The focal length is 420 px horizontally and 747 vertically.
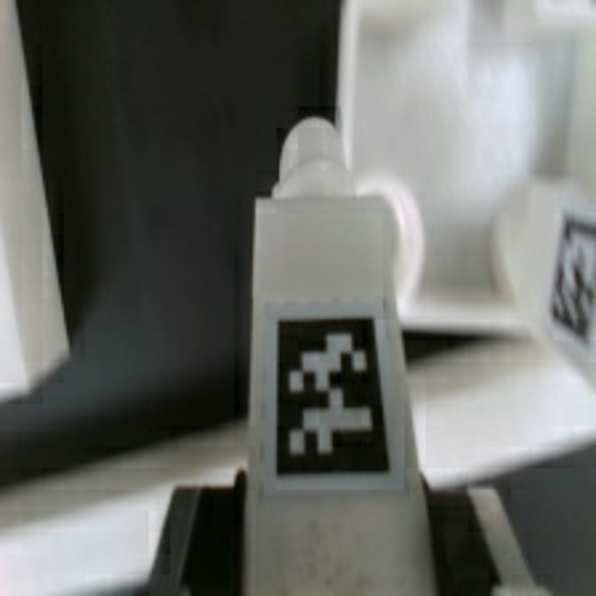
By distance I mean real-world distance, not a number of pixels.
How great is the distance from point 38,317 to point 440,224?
6.93 inches

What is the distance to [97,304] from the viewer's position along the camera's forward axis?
0.192 m

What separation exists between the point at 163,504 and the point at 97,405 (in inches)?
2.02

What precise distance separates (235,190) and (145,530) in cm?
8.8

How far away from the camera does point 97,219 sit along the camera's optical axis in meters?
0.188

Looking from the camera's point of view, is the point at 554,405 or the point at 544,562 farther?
the point at 544,562

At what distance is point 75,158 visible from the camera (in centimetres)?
18.5

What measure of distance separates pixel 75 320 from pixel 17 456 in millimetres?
50

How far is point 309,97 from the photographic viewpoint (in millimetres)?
181

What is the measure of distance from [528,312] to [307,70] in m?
0.102

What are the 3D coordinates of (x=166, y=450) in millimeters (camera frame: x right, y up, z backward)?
(-63, -41, -196)

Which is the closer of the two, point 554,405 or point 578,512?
point 554,405

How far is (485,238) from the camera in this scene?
184 millimetres

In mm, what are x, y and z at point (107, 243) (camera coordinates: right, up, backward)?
(-87, 13, -189)

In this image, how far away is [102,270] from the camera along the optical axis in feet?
0.624

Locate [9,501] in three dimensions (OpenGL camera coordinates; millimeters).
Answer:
(-137, -55, -196)

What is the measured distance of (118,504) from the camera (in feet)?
0.564

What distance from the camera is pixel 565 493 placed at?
0.665ft

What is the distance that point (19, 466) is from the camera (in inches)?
7.96

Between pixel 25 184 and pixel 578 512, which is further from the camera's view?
pixel 578 512

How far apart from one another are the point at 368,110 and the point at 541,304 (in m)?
0.080
